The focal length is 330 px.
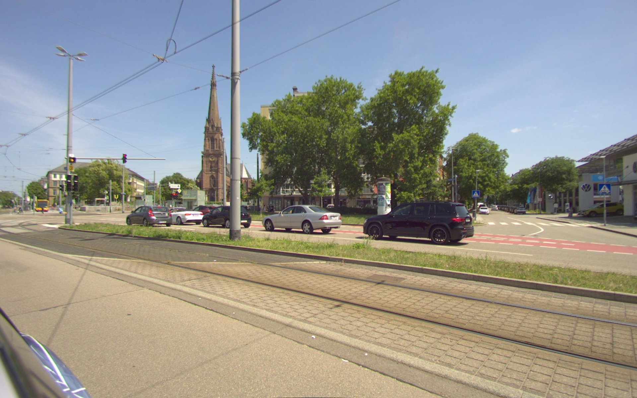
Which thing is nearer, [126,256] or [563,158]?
[126,256]

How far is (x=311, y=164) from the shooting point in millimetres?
46127

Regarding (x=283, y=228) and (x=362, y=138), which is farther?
(x=362, y=138)

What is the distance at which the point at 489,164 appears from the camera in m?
69.7

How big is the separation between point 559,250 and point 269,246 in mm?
9836

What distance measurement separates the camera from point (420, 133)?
41298 millimetres

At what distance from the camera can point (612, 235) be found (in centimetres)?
1932

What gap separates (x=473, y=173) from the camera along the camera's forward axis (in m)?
66.3

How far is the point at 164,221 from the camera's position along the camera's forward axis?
74.5 feet

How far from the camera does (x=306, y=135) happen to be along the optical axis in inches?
1762

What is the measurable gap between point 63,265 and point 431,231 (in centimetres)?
1180

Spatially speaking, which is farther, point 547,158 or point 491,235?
point 547,158

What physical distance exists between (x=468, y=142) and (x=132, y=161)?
224 ft

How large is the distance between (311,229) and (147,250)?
8032mm

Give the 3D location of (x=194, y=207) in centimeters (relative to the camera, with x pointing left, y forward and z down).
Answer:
(2166, 6048, 170)

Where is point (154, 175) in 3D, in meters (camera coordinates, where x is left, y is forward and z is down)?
(35.95, 74.73, -4.88)

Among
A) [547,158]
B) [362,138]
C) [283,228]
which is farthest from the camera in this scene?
[547,158]

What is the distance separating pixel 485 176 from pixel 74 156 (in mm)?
68035

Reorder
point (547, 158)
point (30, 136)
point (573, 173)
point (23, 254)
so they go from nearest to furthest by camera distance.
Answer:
point (23, 254) < point (30, 136) < point (573, 173) < point (547, 158)

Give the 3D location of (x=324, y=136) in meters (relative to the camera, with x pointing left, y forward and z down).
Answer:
(-1.42, 43.88, -7.90)

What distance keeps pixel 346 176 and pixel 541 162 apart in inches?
1848

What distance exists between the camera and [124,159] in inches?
1188

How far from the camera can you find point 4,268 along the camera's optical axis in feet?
26.4
